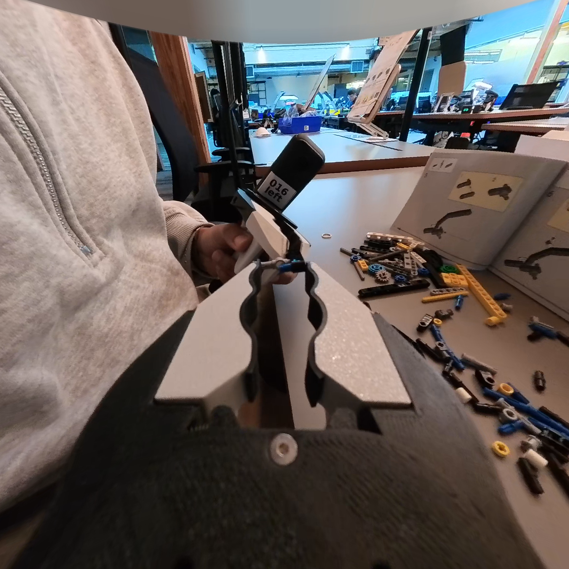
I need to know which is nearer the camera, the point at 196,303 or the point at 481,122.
point at 196,303
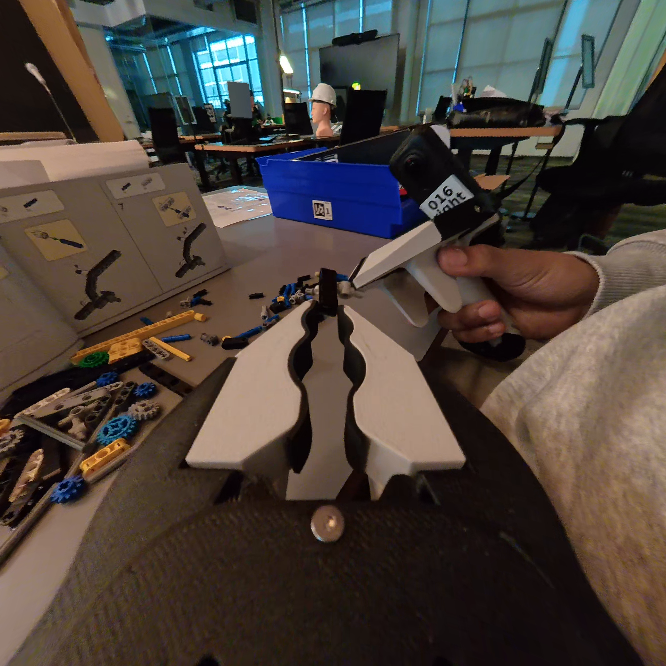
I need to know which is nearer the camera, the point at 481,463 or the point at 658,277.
point at 481,463
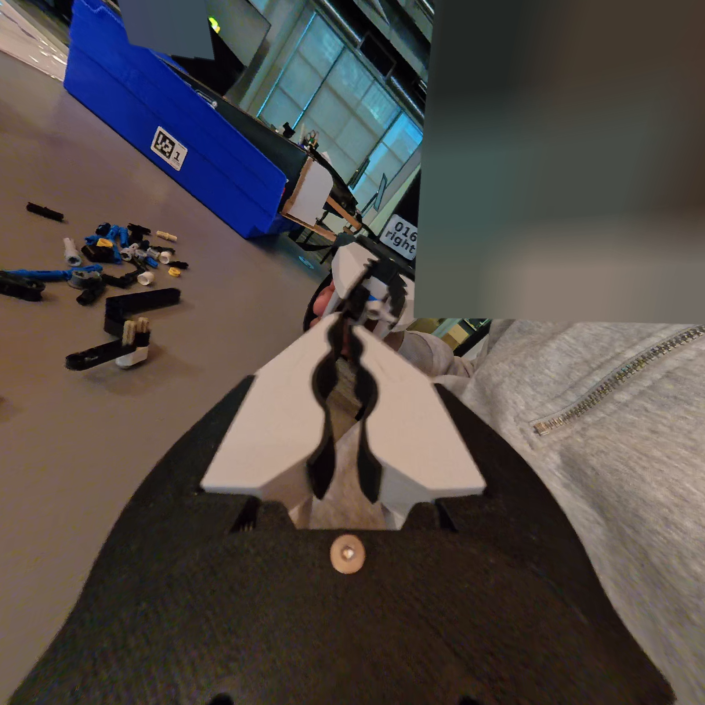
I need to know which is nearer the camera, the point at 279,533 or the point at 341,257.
point at 279,533
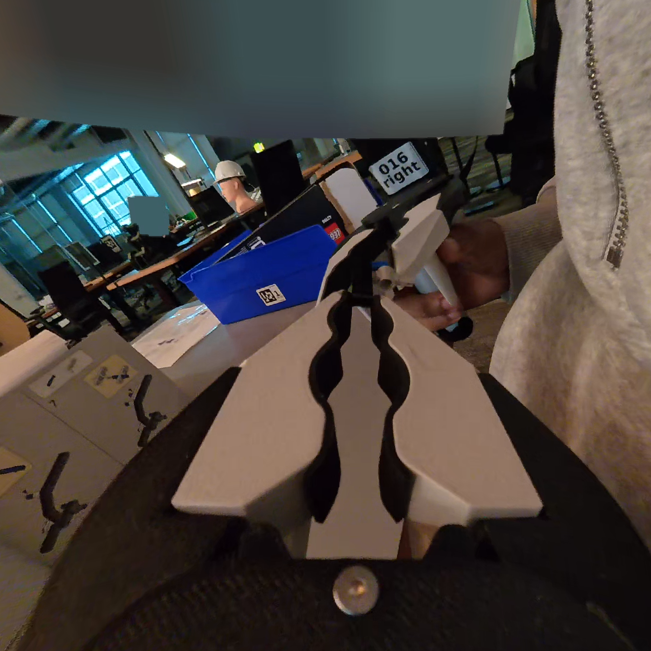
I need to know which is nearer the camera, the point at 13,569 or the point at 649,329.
point at 649,329
